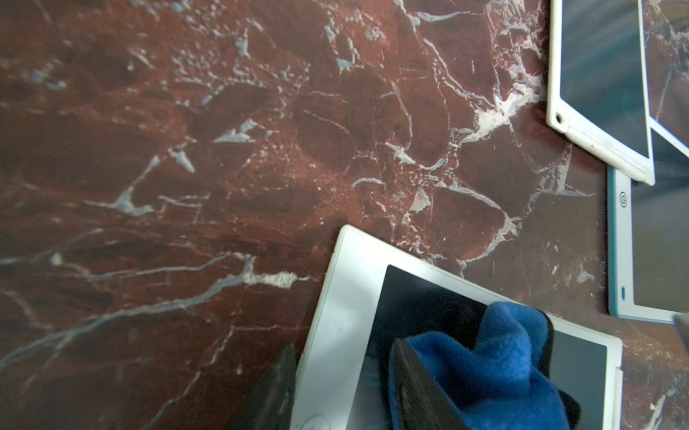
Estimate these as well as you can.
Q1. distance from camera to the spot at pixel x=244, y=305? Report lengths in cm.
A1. 9.3 cm

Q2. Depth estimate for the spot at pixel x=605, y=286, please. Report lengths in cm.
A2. 19.8 cm

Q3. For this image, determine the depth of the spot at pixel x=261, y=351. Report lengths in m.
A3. 0.094 m

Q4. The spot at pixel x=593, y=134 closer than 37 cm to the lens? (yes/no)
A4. yes

